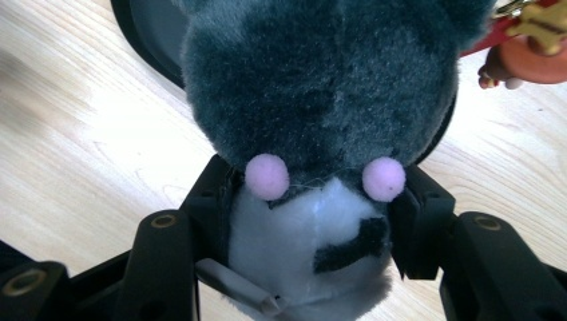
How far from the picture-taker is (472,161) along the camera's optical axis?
26.2cm

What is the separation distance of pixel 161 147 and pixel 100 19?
12.4 centimetres

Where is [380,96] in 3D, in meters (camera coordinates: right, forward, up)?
(0.022, 0.066, 0.014)

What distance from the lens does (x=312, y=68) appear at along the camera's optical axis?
64mm

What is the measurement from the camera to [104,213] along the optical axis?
28.1 cm

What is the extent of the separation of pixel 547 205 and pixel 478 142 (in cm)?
8.9

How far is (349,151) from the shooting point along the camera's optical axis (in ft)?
0.238

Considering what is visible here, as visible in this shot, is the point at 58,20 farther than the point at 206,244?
Yes

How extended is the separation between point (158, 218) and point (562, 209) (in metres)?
0.348

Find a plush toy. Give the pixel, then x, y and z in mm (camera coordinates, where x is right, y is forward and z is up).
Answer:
(321, 80), at (9, 65, 18)

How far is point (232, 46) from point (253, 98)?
12mm

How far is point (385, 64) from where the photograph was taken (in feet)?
0.207

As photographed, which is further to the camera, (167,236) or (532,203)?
(532,203)

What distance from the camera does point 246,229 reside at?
8.2 centimetres

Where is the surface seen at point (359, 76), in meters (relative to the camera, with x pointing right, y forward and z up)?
(0.017, 0.064, 0.018)

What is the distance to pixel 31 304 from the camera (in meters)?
0.048

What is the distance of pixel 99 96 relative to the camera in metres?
0.266

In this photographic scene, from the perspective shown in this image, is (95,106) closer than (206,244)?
No
